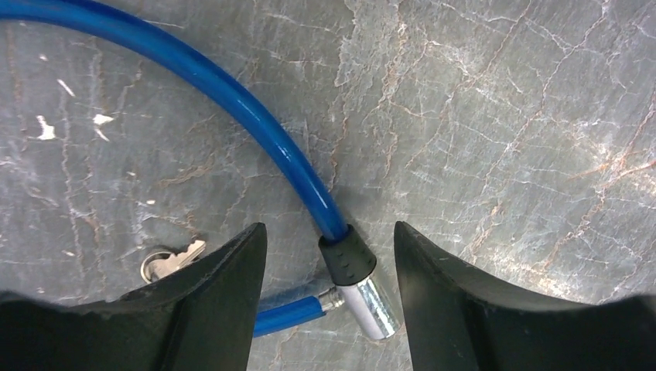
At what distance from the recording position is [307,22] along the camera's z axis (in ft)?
0.45

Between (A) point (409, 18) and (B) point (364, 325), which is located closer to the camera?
(A) point (409, 18)

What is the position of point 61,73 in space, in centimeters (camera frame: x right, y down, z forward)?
(-11.3, -4.7, 13.8)

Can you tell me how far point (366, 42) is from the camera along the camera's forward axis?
0.463 feet

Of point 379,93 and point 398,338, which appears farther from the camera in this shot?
point 398,338

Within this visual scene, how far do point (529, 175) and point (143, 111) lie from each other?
0.613 feet

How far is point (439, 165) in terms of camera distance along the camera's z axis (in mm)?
164

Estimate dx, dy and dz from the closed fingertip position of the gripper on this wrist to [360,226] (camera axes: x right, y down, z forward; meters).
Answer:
(0.016, 0.002, 0.025)

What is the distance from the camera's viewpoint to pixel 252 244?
11.9 centimetres

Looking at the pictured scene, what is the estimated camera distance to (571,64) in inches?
5.92

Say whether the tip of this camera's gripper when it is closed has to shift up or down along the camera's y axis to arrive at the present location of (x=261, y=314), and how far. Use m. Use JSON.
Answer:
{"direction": "down", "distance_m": 0.051}

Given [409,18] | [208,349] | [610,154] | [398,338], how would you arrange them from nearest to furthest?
[208,349]
[409,18]
[610,154]
[398,338]

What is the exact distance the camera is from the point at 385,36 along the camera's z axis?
141 mm

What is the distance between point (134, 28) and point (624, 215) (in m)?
0.25

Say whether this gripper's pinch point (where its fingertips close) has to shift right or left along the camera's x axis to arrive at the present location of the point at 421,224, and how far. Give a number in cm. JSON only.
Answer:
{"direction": "right", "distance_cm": 4.8}

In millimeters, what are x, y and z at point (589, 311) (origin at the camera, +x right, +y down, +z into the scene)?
(31, 15, 40)

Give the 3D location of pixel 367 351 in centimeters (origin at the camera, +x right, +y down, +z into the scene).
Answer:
(2.1, 10.3, 20.8)

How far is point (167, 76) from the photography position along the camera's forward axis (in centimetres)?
14.1

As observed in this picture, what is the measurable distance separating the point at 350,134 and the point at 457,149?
53 millimetres

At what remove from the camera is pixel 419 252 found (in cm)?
10.5

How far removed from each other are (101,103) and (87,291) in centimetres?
10.4

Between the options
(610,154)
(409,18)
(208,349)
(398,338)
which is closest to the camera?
(208,349)

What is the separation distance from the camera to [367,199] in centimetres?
16.9

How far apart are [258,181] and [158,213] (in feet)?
0.17

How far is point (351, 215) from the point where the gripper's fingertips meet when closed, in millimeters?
25

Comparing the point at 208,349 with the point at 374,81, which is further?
the point at 374,81

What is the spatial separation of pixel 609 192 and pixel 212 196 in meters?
0.21
